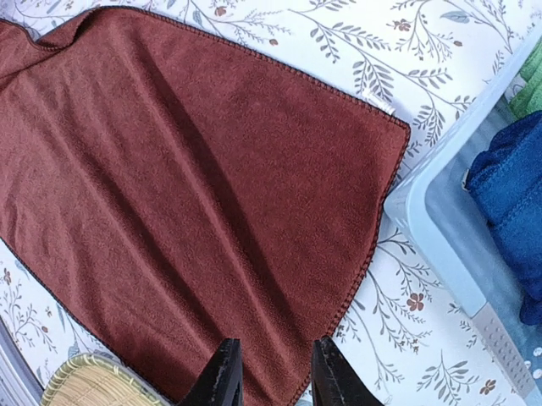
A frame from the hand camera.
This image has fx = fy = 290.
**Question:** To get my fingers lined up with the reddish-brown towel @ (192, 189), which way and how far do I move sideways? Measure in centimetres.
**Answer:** 5.7 cm to the left

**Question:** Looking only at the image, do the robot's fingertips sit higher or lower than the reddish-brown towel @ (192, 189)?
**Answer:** lower

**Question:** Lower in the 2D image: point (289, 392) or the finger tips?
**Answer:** point (289, 392)

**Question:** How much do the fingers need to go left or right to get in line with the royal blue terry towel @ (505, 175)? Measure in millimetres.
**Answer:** 138 mm to the right

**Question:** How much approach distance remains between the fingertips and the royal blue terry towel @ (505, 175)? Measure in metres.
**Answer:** 0.064 m

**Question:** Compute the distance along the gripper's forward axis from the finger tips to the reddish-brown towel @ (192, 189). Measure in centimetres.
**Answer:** 11.9 cm

